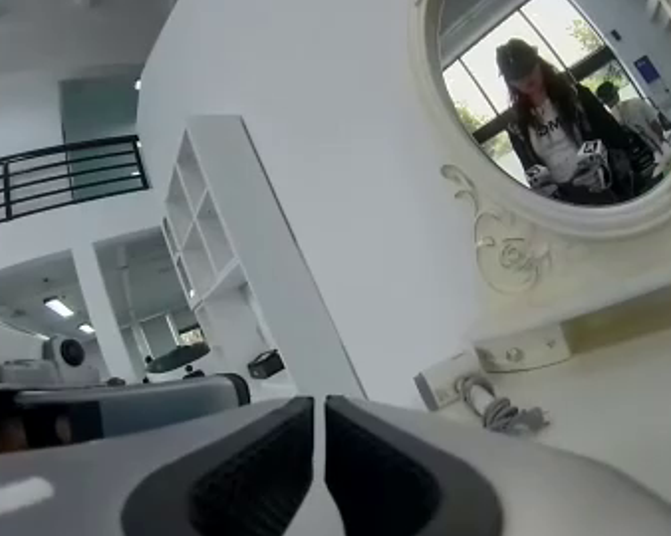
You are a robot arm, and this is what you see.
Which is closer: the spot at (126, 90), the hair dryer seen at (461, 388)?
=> The hair dryer seen at (461, 388).
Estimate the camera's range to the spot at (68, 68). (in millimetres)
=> 2444 mm.
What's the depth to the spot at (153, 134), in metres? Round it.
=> 2.32 m.
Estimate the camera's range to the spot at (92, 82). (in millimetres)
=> 2754 mm.
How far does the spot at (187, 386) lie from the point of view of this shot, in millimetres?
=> 114 mm.
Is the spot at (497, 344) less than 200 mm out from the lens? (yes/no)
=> No.
